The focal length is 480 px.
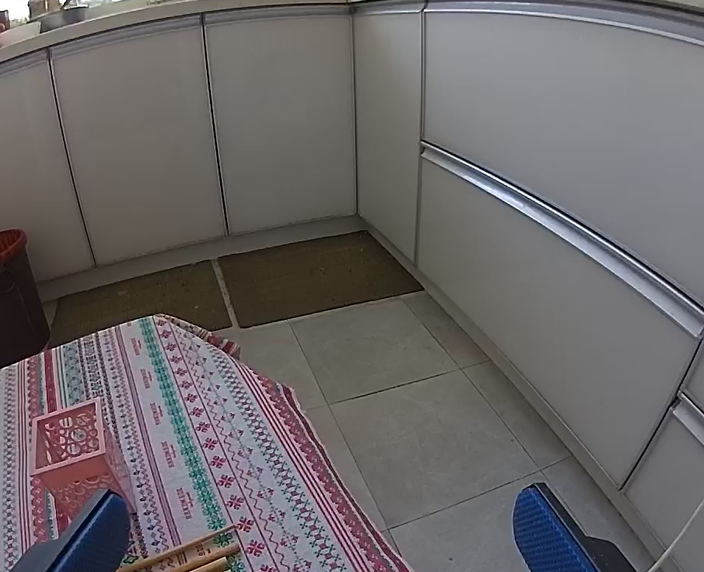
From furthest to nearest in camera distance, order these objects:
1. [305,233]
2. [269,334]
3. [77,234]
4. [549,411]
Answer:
[305,233] → [77,234] → [269,334] → [549,411]

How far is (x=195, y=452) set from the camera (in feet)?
1.548

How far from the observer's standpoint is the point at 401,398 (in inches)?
35.92

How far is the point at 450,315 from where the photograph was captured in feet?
3.712

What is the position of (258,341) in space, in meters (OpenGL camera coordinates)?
(-0.212, -0.124, -1.073)

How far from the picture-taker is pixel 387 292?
1246 mm

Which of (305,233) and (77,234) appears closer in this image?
(77,234)

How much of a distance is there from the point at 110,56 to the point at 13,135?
1.059 ft

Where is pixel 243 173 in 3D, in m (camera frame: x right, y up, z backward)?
(-0.296, 0.321, -1.296)

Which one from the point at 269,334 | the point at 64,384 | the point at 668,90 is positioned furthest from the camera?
the point at 269,334

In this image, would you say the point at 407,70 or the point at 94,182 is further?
the point at 94,182

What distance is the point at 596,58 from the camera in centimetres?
52.1

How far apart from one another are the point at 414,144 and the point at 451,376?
0.519 meters

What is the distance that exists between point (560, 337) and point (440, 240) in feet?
1.290

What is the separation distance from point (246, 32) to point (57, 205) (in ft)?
2.226

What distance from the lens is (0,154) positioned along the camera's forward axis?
978mm

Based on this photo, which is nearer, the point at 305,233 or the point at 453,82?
the point at 453,82

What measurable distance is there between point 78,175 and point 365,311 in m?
0.841

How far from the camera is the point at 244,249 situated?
1.421m

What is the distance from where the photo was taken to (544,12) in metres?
0.578

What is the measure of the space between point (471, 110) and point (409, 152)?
281 mm

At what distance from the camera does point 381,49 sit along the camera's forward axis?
3.533ft

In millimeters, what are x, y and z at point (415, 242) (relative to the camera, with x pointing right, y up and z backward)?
(152, 107, -1151)
